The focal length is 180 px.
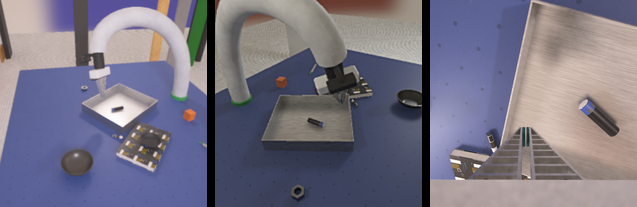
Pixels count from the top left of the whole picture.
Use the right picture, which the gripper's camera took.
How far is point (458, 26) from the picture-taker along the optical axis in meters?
0.246

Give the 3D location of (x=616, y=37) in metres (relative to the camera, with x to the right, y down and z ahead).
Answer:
(0.099, -0.079, 0.218)

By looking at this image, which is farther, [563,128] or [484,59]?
[563,128]

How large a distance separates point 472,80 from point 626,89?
0.231m

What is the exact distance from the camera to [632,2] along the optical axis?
20.2 centimetres

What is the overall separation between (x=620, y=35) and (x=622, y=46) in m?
0.013

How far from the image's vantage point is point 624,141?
28.6 centimetres

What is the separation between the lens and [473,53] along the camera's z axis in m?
0.263

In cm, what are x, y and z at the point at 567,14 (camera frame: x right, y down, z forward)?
(4.1, -10.7, 21.4)

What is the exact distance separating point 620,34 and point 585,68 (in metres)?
0.055

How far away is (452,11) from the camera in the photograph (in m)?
0.238

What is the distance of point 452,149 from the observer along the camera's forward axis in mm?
381

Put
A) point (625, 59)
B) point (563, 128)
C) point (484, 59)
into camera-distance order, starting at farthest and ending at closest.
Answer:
point (563, 128)
point (484, 59)
point (625, 59)

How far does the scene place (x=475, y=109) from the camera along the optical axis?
1.031ft

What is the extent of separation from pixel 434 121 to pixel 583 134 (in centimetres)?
29.0

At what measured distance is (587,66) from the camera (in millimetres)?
240

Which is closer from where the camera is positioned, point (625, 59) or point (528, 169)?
point (625, 59)
